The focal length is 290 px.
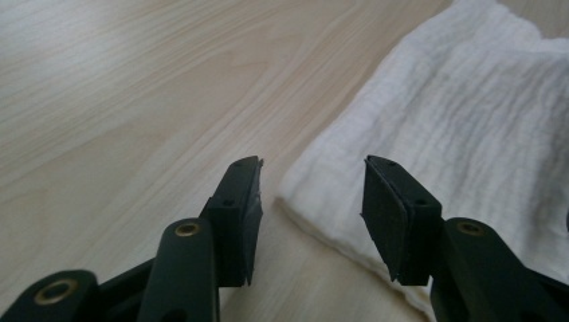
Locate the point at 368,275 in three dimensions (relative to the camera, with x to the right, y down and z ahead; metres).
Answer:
(0.038, 0.052, 0.130)

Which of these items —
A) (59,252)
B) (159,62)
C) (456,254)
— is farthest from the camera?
(159,62)

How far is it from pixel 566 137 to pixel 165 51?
0.887ft

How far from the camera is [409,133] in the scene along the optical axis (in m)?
0.178

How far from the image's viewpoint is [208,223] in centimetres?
7.1

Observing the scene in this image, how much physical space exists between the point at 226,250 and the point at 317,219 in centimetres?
7.0

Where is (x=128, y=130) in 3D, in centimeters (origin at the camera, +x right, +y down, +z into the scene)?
(-7.7, -1.5, 14.3)

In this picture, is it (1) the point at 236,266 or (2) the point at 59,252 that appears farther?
(2) the point at 59,252

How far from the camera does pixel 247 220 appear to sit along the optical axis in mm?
77

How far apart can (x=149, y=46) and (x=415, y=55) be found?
0.601ft

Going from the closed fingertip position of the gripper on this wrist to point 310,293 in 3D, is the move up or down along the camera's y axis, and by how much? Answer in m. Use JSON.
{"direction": "down", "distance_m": 0.049}

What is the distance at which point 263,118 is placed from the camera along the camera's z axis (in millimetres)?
162

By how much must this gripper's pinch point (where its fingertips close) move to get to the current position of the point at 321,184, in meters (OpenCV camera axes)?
(0.008, 0.005, 0.034)

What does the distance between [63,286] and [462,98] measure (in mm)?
231

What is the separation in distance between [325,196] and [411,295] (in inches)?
2.24

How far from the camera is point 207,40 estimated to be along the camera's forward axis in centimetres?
18.5

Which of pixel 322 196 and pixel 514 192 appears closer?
pixel 322 196

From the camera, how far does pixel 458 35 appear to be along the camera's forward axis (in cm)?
24.0

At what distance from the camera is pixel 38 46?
0.158m

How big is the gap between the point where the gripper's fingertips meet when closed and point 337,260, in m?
0.045

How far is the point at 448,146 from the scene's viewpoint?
17.8cm

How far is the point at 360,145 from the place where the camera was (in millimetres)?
165

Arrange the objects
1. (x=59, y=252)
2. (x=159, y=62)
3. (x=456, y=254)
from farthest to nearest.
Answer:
(x=159, y=62), (x=59, y=252), (x=456, y=254)

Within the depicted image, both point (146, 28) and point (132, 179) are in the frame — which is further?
point (146, 28)

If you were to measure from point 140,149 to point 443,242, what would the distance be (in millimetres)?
130

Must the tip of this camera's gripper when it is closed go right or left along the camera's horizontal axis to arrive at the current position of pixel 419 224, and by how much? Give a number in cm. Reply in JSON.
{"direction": "right", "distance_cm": 2.2}

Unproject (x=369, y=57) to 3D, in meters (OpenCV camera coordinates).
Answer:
(0.062, -0.074, 0.208)
